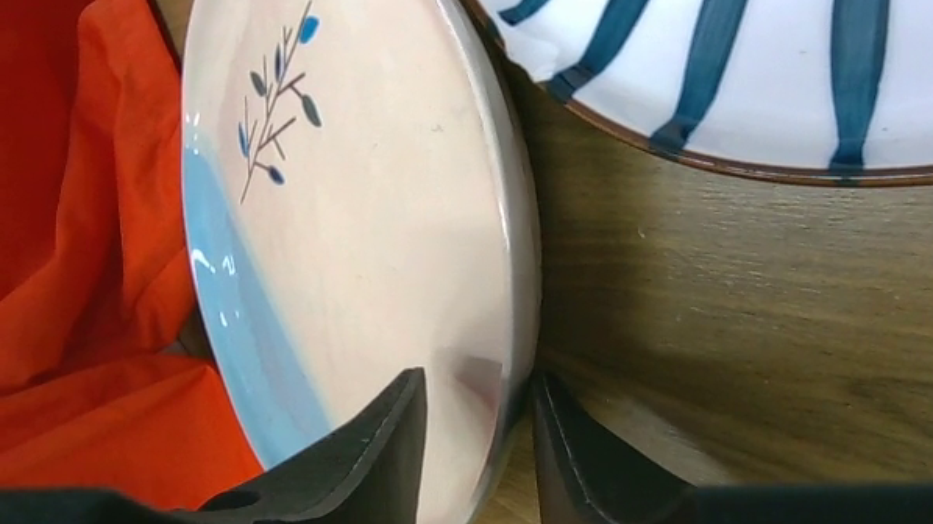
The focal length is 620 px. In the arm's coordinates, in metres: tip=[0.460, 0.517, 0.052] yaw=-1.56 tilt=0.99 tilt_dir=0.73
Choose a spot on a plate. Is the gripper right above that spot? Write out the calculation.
Plate: pixel (361, 198)
Going straight down, the gripper lands at: (501, 375)
Error right in the picture ≈ -0.060 m
Error up in the picture ≈ 0.044 m
Picture right, in the arm's axes = (cos(yaw), sin(yaw)) = (cos(-1.56), sin(-1.56)) = (0.011, -1.000)
Picture up, in the arm's axes = (-sin(yaw), cos(yaw)) = (1.000, 0.011)
Move = error right × picture right + error up × picture up = -0.060 × (0.011, -1.000) + 0.044 × (1.000, 0.011) = (0.043, 0.060) m
New position = tip + move = (0.460, 0.517) + (0.043, 0.060) = (0.503, 0.577) m
Length of the move = √(0.043² + 0.060²) = 0.074 m
Lined up (within 0.02 m)? 0.074 ≥ 0.02, so no
